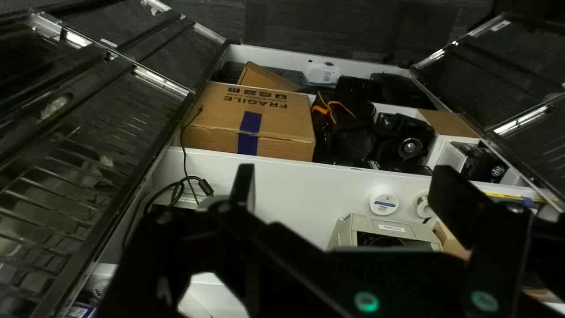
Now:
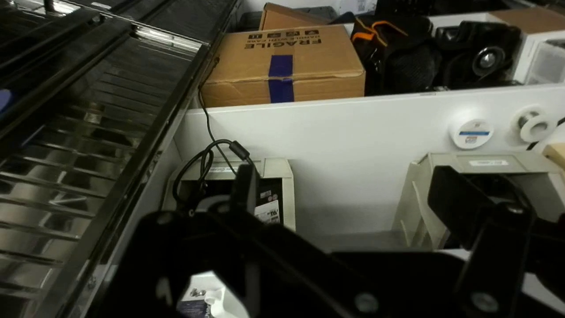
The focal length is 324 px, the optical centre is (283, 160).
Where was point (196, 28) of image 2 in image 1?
[186, 75]
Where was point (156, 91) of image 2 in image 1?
[147, 128]
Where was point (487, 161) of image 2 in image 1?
[393, 227]
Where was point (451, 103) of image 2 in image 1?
[372, 179]
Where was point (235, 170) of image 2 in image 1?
[199, 202]
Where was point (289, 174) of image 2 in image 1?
hidden
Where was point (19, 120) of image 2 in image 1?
[36, 137]
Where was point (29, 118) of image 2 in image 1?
[44, 136]
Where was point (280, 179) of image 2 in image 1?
hidden
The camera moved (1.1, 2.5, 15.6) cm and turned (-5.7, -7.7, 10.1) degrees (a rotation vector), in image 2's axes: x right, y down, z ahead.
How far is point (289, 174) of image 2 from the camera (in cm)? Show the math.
Match in image 1: hidden, so can't triangulate
Depth by eye ≈ 57.0 cm
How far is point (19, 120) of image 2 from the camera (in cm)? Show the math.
Match in image 1: (36, 137)
Lens distortion: small
With the camera's turn undone = (36, 137) rotated by (5.7, 7.7, -10.1) degrees = (95, 145)
Parallax in x = 95 - 19 = 76 px
Pixels from centre = 95 - 283 = -188 px
Depth = (focal length · move right - pixels from centre · move ahead) / parallax = (324 · 1.1 - (-188) · 15.6) / 76 = (356.4 - (-2932.8)) / 76 = 3289.2 / 76 = 43.3 cm
